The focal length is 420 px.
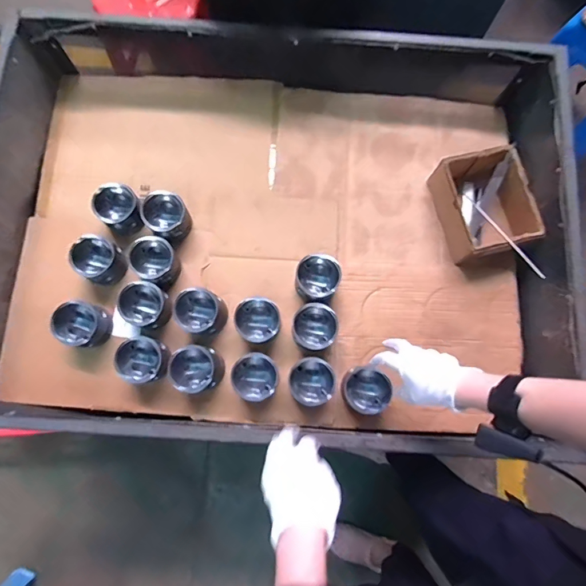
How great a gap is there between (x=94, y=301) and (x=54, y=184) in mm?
268

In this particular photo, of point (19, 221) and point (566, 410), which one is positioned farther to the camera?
point (19, 221)

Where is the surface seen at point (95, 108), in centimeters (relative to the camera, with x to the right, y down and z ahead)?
(-42.6, -39.9, 90.3)

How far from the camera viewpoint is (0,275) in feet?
2.670

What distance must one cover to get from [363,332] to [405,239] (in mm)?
219

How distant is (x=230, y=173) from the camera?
0.904 metres

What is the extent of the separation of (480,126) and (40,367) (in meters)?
1.083

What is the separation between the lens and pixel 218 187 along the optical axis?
2.954ft

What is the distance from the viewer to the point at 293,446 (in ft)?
1.834

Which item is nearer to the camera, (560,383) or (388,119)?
(560,383)

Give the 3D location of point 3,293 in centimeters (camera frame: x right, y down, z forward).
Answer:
(-56.4, 0.2, 81.4)

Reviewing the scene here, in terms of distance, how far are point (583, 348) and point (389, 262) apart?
1.203 feet

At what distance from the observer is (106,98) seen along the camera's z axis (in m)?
0.921

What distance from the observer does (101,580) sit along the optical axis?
3.795 ft

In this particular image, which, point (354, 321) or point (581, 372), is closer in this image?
point (581, 372)

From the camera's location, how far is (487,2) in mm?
1180

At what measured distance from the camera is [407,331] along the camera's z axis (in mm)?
838

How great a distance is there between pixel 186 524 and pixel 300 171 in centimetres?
107.1

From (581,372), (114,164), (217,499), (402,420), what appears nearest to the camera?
(581,372)

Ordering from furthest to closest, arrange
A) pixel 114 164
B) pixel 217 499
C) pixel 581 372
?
pixel 217 499 > pixel 114 164 > pixel 581 372

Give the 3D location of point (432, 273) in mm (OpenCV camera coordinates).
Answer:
(290, -41, 866)

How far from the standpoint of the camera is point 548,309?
0.771m

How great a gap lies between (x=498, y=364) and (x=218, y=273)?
0.592 metres
